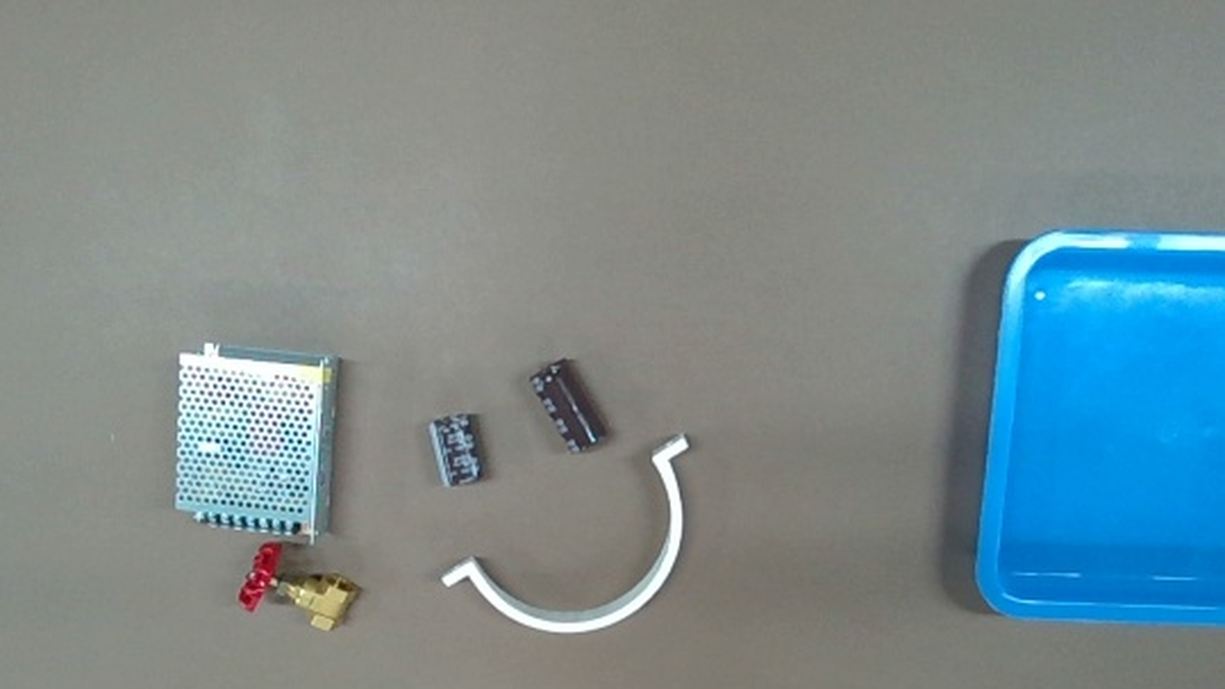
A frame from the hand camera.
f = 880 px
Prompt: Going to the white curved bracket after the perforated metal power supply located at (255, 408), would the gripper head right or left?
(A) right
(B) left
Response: (A)

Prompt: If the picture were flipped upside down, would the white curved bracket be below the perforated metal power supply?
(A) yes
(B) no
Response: (B)

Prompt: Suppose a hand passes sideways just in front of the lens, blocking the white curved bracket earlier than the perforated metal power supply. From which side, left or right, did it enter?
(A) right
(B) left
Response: (A)

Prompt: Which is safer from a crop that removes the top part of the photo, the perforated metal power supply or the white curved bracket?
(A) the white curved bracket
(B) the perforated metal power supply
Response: (A)

